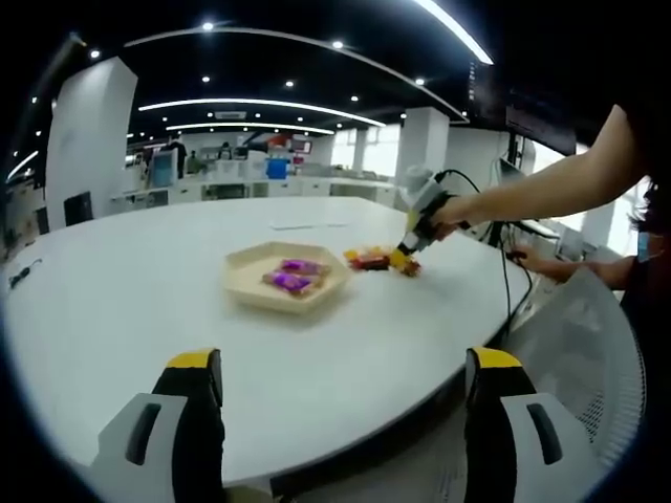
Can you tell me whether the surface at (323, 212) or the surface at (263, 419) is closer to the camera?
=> the surface at (263, 419)
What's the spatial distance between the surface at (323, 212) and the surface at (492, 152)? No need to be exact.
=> approx. 4.6 m
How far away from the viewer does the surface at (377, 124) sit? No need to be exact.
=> approx. 4.8 m
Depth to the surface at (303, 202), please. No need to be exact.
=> approx. 1.1 m
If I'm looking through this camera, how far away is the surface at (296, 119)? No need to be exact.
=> approx. 5.2 m
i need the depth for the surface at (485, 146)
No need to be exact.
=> approx. 3.6 m
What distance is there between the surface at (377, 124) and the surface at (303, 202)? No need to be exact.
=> approx. 5.0 m
